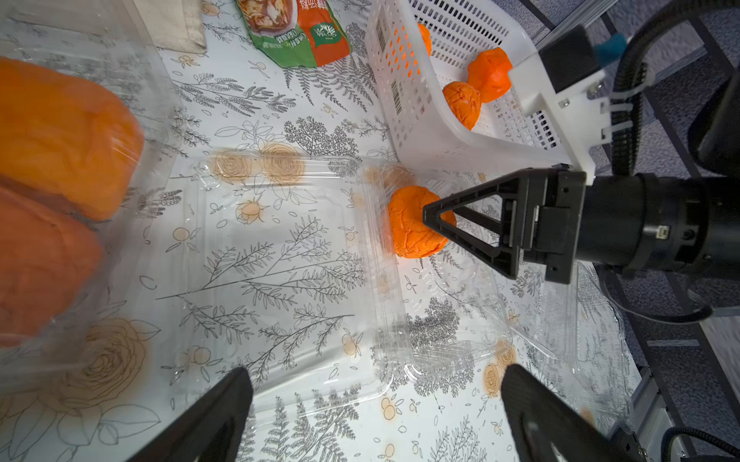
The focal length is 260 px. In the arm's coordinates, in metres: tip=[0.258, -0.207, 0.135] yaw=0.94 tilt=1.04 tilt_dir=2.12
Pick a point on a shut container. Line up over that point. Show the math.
Shut container: at (120, 132)
Spot straight below the gripper: (284, 370)
Offset right in the picture ≈ -0.111 m
Offset up in the picture ≈ 0.099 m
Picture right, in the arm's axes = (cos(yaw), sin(yaw)) = (cos(0.94), sin(0.94)) = (0.590, 0.808)
Picture up, in the arm's axes = (-sin(yaw), cos(yaw)) = (-0.808, 0.590)
Move = offset right × picture right + offset up × picture up = -0.111 × (0.590, 0.808) + 0.099 × (-0.808, 0.590) = (-0.145, -0.031) m
New position = tip + move = (0.258, -0.207) + (-0.145, -0.031) = (0.113, -0.238) m
Length of the move = √((-0.145)² + (-0.031)²) = 0.148 m
Lined up before the move (within 0.02 m)? 0.148 ≥ 0.02, so no
